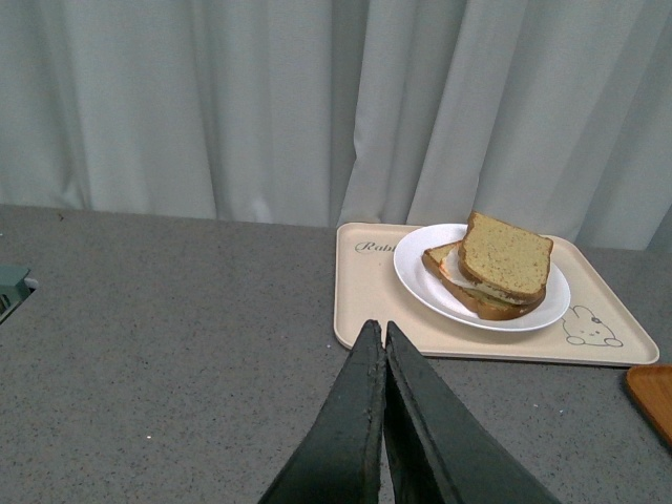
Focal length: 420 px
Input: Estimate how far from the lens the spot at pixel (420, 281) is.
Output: 567 millimetres
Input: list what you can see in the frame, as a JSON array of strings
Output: ["sandwich", "white plate", "beige tray", "grey curtain", "dark table", "brown object at right edge", "grey-green object at left edge", "black gripper"]
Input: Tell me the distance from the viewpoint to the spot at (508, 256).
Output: 521 millimetres
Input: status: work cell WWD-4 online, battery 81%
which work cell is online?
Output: Work cell WWD-4
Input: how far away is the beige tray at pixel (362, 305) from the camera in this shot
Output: 524 millimetres
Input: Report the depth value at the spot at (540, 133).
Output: 580 millimetres
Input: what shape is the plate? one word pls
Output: Round
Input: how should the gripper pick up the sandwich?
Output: Grip it gently from the sides so the bread doesn't squash and the filling stays in.
